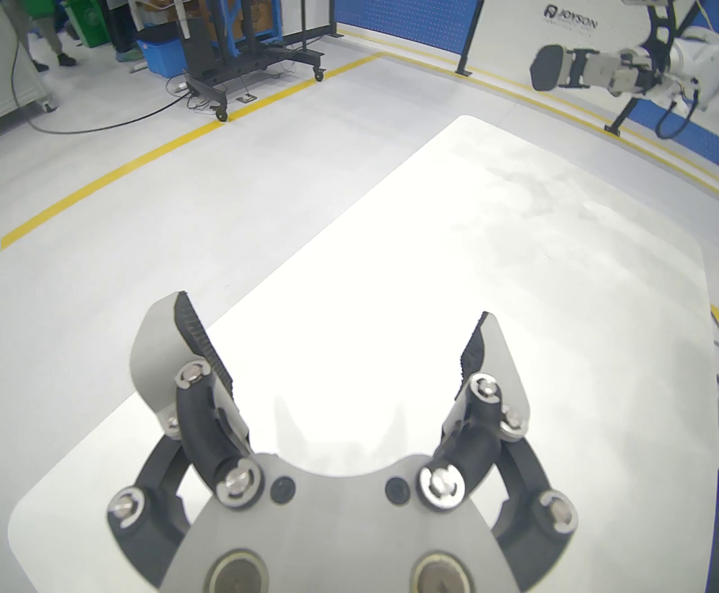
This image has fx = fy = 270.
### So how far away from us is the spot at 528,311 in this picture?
It's about 0.354 m away.

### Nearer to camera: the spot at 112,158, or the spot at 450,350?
Going with the spot at 450,350.

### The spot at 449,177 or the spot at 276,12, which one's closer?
The spot at 449,177, I think.

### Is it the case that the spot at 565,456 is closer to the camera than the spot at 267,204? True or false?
true

